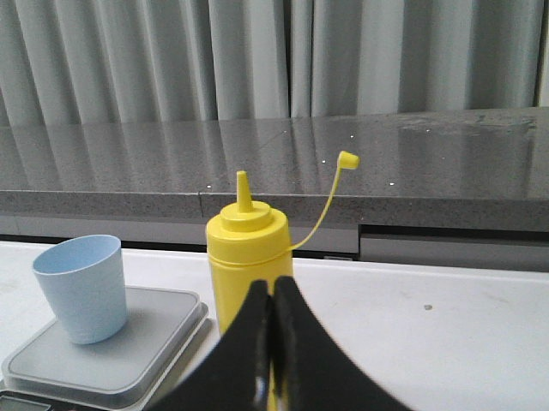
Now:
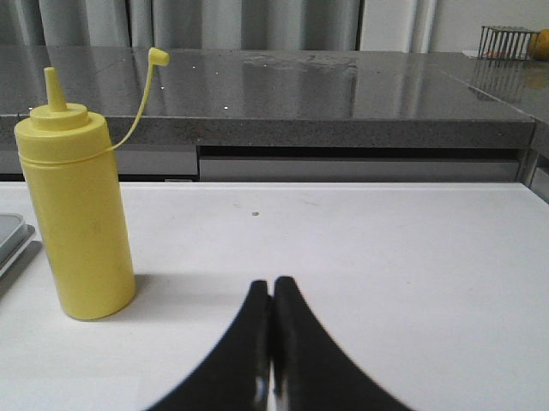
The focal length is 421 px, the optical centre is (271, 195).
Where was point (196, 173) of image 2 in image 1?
[357, 251]
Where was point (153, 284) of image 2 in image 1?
hidden
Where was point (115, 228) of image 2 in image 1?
hidden
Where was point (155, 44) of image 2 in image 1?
[312, 114]
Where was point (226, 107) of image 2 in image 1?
[391, 183]
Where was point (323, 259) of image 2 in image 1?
[524, 380]
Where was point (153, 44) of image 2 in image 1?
[310, 114]
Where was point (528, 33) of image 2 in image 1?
out of view
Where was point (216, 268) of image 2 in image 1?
[388, 375]
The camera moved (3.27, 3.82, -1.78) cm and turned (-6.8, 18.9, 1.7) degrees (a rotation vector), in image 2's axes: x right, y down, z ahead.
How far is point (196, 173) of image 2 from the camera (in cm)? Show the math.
Match in image 1: (357, 251)
Lens distortion: small
With the camera's turn undone = (357, 251) rotated by (6.8, -18.9, -1.7) degrees = (217, 199)
Parallax in y = 199 - 173 = 26 px
Pixels from centre = 199 - 195 = 4 px
Depth = (focal length * move down - pixels from centre * move ahead) / parallax = (421 * 3.82 - 4 * (-1.78)) / 26 = (1608.22 - (-7.12)) / 26 = 1615.34 / 26 = 62.1 cm
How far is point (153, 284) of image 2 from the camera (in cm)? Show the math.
Match in image 1: hidden, so can't triangulate
Estimated depth ≈ 40.5 cm
